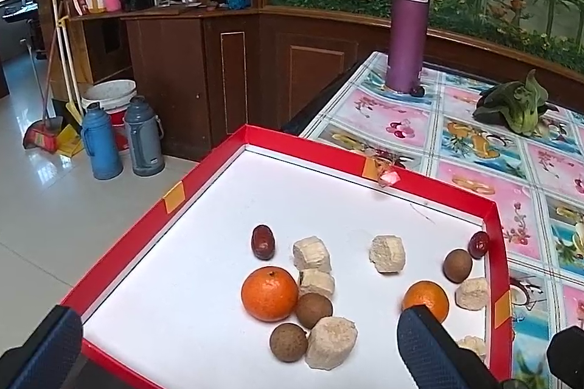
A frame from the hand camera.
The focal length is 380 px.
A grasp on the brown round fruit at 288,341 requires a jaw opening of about 2.1 cm.
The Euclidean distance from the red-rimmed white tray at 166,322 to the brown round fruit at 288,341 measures 7.9 cm.
